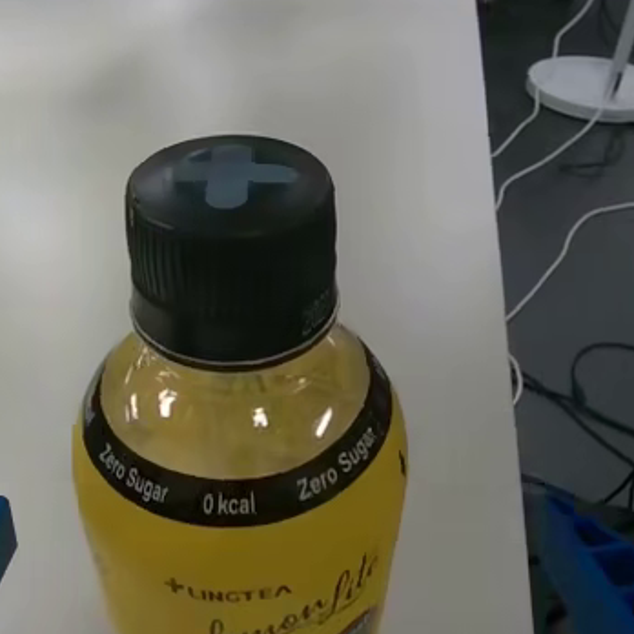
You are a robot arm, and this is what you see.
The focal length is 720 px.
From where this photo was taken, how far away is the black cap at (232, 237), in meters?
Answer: Its depth is about 0.091 m.
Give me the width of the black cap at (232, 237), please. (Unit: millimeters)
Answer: 29 mm wide.
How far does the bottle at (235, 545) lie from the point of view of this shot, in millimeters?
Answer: I'd estimate 109 mm.
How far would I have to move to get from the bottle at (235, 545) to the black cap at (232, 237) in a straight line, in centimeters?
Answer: I'd say 4.8 cm.
